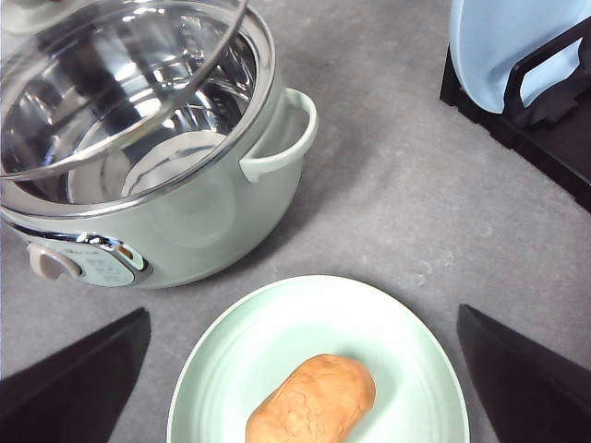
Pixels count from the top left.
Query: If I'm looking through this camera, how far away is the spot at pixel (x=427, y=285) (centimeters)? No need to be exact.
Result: 34 centimeters, roughly.
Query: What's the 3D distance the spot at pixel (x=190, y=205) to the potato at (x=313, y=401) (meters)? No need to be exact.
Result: Somewhere around 0.15 meters.
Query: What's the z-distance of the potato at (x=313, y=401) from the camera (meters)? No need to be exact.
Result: Looks like 0.25 meters.
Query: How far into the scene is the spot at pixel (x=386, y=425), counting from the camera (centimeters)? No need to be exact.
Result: It's roughly 29 centimeters from the lens.
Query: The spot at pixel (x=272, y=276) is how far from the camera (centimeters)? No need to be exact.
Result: 36 centimeters, roughly.
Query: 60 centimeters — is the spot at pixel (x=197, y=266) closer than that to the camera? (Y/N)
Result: Y
